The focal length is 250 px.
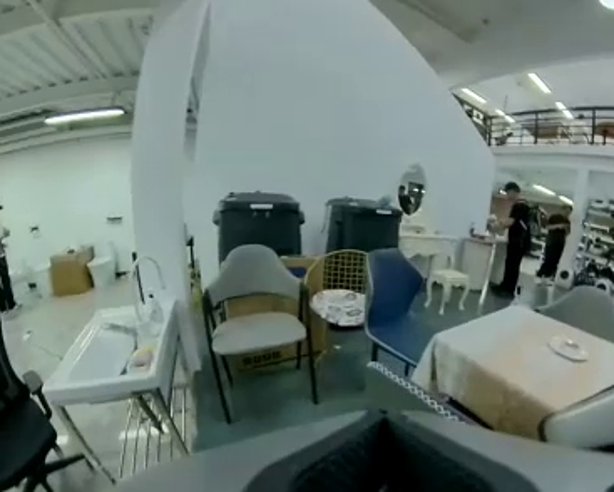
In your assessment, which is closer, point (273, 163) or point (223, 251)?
point (223, 251)

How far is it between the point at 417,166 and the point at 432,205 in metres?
0.54

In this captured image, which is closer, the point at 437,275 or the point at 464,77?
the point at 437,275

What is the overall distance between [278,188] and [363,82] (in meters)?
1.41

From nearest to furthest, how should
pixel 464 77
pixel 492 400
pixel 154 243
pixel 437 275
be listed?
1. pixel 492 400
2. pixel 154 243
3. pixel 437 275
4. pixel 464 77

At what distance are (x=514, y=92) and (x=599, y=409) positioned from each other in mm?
7638

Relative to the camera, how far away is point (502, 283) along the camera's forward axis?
2941 mm

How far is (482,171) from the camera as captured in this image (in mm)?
3138

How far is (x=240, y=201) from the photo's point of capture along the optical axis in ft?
5.32

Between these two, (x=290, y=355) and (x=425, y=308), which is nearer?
(x=290, y=355)

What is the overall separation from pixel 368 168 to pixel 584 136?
4585mm

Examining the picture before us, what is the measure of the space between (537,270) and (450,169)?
2.84 m

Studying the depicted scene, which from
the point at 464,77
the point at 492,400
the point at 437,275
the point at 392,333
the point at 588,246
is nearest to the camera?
the point at 492,400

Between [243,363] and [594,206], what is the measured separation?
5.75 metres

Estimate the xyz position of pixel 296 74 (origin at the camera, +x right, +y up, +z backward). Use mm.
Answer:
(-165, 1583, -2228)

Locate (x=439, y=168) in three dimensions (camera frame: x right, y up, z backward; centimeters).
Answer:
(160.1, 104.5, -287.6)

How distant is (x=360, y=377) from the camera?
1.42m

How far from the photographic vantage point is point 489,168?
10.396 ft

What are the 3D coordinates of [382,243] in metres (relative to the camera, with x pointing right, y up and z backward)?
(0.591, 0.030, -1.963)

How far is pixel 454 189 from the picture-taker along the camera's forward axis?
3.01 m

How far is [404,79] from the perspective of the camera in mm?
2533

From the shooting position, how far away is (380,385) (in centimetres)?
33.9

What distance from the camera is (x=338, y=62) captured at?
230.5 cm
